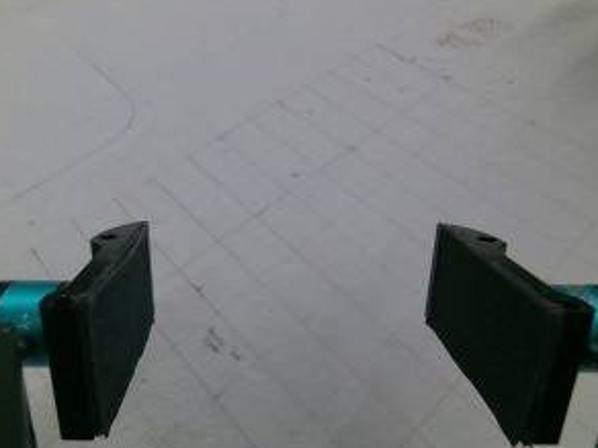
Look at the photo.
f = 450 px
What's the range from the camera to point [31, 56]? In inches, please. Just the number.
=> 9.8
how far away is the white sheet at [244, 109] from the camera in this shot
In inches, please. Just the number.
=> 9.0
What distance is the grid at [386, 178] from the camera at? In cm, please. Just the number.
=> 20.4
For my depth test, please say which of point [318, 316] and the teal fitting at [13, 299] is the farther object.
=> point [318, 316]
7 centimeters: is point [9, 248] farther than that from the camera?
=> Yes
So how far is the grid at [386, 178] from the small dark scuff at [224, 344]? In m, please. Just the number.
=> 0.103
